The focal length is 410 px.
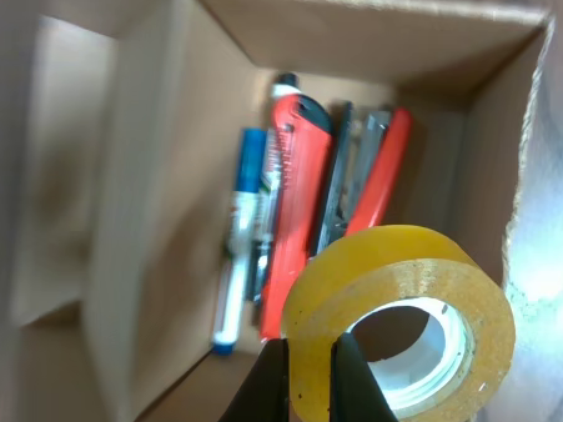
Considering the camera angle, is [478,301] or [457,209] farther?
[457,209]

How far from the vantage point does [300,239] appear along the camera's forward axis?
0.241m

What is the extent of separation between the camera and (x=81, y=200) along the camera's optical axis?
28.5 cm

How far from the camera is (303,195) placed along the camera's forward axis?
238mm

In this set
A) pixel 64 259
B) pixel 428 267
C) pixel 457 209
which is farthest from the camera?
pixel 64 259

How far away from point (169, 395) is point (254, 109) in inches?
6.66

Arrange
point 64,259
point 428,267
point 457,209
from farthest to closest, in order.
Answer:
point 64,259 → point 457,209 → point 428,267

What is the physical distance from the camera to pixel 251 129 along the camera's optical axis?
0.245 metres

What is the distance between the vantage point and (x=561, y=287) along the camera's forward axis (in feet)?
0.747

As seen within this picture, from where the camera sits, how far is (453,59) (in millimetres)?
183

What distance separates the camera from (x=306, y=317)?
0.287ft

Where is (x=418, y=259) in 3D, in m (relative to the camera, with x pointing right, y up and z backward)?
(0.029, -0.010, -0.085)

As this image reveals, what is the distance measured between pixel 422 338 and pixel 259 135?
16.2cm

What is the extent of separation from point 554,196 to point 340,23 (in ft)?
0.536

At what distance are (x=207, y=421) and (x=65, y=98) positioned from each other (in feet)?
0.756

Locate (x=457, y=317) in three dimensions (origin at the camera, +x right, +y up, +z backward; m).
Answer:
(0.042, -0.026, -0.095)

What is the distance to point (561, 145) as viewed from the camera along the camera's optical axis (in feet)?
0.742

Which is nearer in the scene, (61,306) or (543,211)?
(543,211)

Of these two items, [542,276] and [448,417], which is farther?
[542,276]

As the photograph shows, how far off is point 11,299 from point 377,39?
0.978 ft

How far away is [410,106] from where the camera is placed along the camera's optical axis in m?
0.239

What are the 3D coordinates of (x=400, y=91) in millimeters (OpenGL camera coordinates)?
(71, 71, -240)

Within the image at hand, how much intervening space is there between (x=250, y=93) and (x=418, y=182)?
0.376 ft
